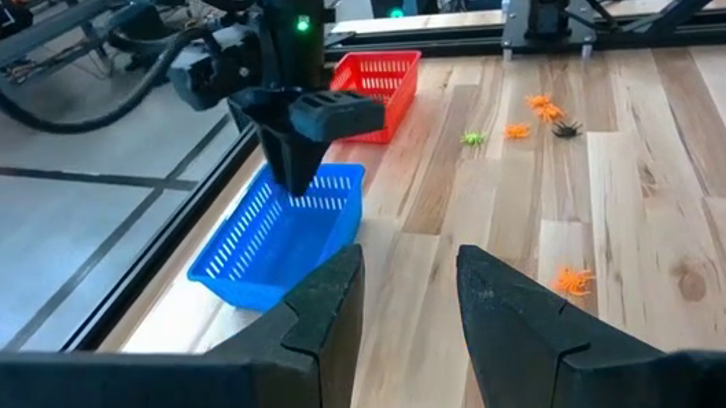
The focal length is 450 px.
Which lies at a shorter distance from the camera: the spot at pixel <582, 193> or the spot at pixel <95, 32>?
spot at pixel <582, 193>
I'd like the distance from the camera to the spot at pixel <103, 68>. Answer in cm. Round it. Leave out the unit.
366
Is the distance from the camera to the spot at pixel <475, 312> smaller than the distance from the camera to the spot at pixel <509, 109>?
Yes.
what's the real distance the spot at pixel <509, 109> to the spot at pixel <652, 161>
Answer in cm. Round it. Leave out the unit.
18
